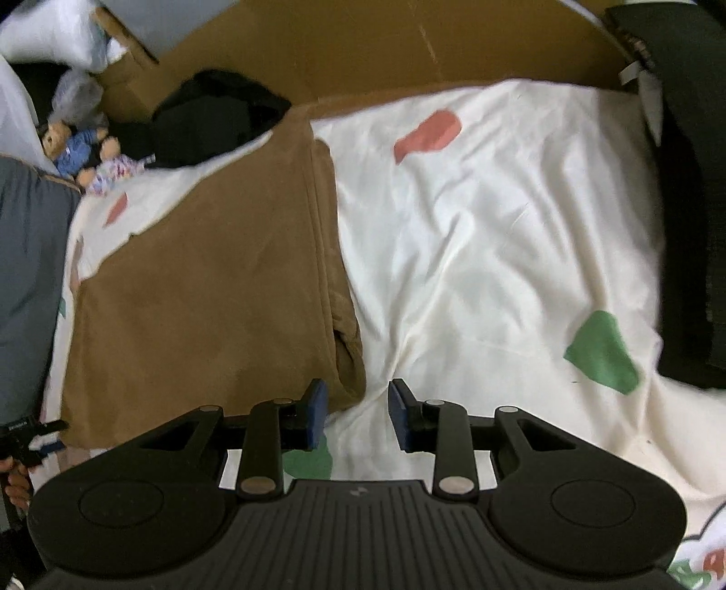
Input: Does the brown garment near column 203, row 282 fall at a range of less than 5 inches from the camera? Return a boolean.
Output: False
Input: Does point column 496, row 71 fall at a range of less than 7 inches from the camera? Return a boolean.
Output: False
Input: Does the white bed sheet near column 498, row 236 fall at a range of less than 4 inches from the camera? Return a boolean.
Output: False
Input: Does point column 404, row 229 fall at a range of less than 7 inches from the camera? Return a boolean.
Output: False
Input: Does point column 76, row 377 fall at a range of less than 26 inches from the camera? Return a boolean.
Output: True
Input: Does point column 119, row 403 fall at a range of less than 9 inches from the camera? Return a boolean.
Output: False
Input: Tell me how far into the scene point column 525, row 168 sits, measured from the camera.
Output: About 8.9 inches from the camera.
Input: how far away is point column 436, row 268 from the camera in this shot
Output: Estimated at 9.0 inches.
